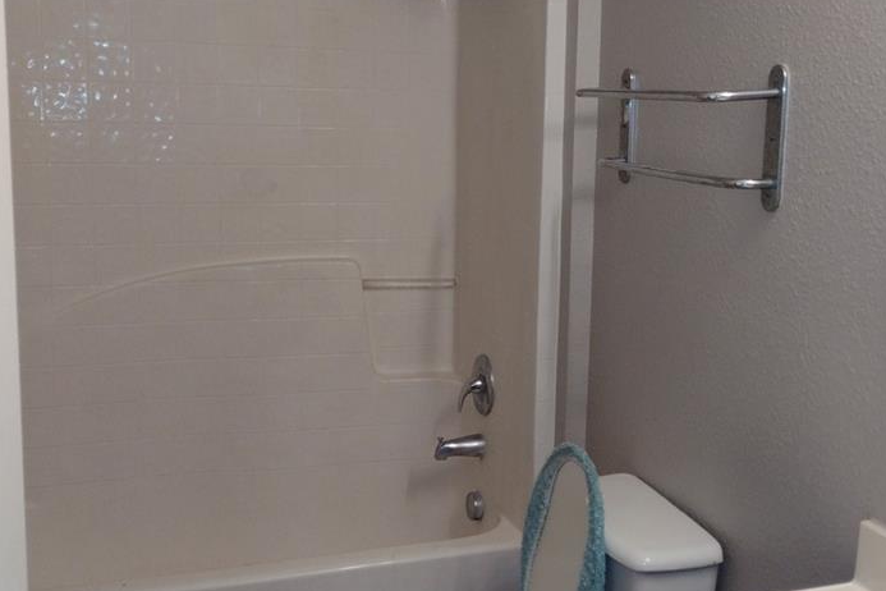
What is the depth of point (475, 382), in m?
3.312
